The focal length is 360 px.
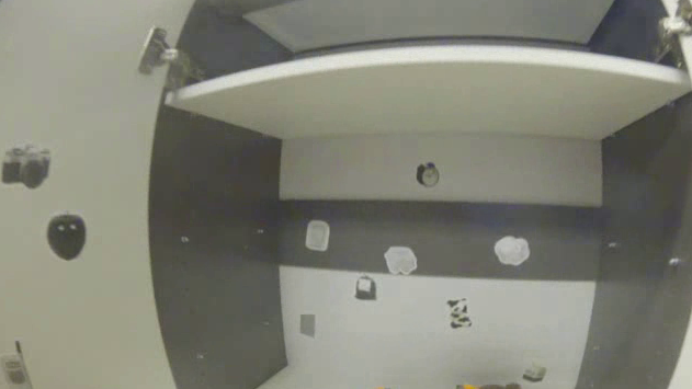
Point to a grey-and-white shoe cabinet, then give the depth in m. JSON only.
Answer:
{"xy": [434, 88], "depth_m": 0.310}

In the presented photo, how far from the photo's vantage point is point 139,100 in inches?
11.65

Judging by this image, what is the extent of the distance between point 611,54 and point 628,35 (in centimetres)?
6.8

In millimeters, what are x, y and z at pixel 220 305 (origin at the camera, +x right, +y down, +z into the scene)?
(-169, 154, 422)

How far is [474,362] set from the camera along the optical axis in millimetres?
450

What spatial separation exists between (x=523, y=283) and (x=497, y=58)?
0.362 m

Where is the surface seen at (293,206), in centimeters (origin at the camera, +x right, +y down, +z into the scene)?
(-8.5, 2.0, 56.7)

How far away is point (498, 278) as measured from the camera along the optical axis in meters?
0.453

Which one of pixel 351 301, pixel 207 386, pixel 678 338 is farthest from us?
pixel 351 301

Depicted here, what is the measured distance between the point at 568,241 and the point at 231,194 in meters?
0.474

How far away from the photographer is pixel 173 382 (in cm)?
30.3

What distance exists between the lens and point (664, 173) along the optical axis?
0.761ft

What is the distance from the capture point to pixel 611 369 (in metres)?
0.281

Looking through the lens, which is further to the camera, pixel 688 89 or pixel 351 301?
pixel 351 301

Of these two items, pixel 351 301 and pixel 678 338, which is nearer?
pixel 678 338

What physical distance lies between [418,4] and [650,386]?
56.1 cm

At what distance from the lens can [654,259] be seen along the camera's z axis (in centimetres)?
24.1

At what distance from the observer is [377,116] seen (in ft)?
1.414
